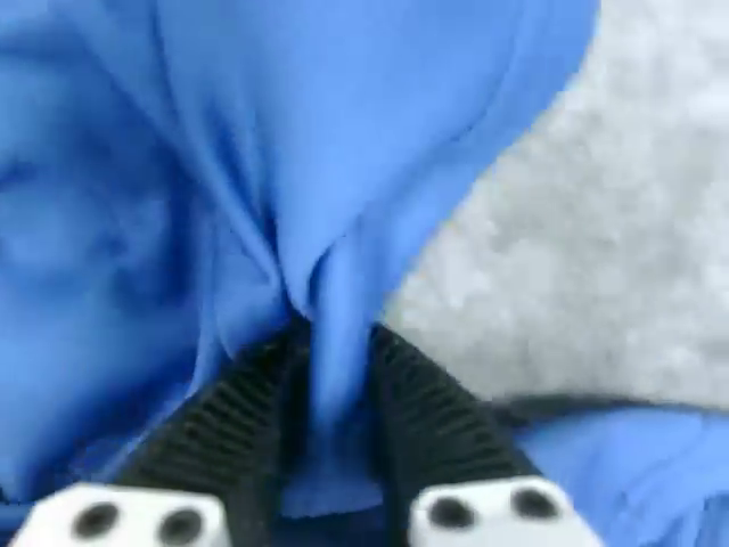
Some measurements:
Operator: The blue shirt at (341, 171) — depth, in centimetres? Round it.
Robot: Around 10 centimetres.
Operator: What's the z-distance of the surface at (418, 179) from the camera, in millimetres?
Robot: Around 103 millimetres.
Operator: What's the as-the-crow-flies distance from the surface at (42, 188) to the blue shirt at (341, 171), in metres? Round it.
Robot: Around 0.06 metres.
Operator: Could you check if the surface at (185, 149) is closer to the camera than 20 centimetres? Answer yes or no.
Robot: Yes.
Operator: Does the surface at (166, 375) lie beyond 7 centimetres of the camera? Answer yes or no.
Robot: Yes.
